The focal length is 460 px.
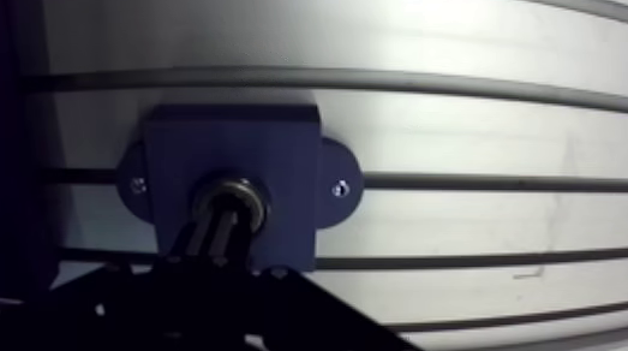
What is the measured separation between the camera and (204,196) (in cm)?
18.5

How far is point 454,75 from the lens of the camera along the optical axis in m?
0.20

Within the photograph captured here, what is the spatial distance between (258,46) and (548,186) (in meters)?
0.17

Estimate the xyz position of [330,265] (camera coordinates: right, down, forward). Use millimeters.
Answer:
(9, 49, 249)

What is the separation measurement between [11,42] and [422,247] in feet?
0.78

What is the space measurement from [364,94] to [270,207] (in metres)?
0.07

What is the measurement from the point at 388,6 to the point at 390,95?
0.04 meters

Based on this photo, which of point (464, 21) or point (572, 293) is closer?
point (464, 21)

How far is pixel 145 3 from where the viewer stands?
18.2 centimetres

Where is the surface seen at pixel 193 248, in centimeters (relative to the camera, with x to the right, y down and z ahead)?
(-3.9, 2.4, 14.6)

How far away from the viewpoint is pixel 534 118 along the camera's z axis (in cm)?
21.4

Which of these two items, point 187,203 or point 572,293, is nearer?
point 187,203

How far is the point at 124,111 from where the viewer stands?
0.666 feet

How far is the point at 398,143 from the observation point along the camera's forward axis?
0.22 meters

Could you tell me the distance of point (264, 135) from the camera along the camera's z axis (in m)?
0.19

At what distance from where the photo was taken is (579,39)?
0.20m

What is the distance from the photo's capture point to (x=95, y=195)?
8.70 inches

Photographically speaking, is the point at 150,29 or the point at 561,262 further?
the point at 561,262

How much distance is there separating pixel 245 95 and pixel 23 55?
4.51 inches

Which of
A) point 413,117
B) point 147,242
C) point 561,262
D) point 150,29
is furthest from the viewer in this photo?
point 561,262

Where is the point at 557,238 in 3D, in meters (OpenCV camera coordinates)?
(0.146, 0.037, 0.247)

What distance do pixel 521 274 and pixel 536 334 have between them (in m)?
0.06

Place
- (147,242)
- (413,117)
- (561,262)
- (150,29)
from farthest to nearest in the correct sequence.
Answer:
(561,262)
(147,242)
(413,117)
(150,29)
